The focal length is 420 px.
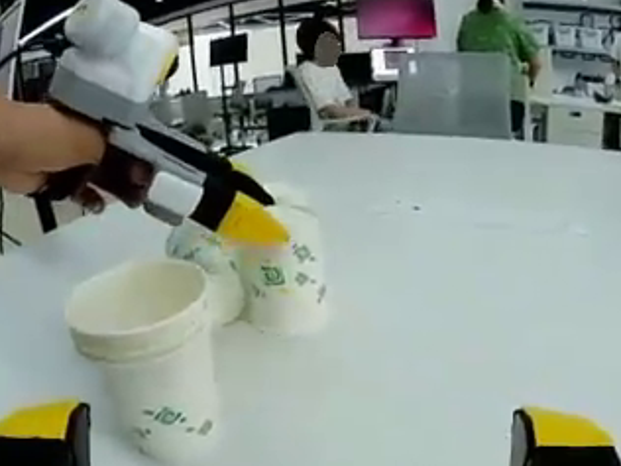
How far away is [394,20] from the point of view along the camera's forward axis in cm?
269.3

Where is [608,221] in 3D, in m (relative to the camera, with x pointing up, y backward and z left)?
(0.011, -0.454, -0.402)

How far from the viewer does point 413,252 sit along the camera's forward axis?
0.43 metres

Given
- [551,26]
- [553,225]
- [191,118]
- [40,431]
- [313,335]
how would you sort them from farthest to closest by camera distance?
[191,118]
[551,26]
[553,225]
[313,335]
[40,431]

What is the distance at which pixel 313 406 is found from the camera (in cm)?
24.0

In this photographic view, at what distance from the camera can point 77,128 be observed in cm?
21.3

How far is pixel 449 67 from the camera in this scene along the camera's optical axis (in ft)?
4.72

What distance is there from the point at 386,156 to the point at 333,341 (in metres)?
0.65

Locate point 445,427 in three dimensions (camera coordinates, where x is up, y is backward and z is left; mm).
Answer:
(-112, -211, -78)

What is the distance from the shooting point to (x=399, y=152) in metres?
0.91

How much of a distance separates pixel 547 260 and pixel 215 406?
35.1 centimetres

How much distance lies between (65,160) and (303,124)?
166.57 inches

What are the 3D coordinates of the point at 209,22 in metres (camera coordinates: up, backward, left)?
(2.879, -5.039, 1.378)

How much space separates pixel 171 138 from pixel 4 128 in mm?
126

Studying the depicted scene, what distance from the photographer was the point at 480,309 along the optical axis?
1.044 ft

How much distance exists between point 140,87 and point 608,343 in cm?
37.0

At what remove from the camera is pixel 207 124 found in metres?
5.03

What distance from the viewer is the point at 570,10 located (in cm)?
363.2

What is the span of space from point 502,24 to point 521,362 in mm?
2342

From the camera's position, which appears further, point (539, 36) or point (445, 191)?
point (539, 36)

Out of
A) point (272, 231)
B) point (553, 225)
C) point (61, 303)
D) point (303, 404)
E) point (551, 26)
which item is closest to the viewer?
point (303, 404)

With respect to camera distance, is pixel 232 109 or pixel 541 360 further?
pixel 232 109

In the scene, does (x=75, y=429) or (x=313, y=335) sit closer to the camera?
(x=75, y=429)
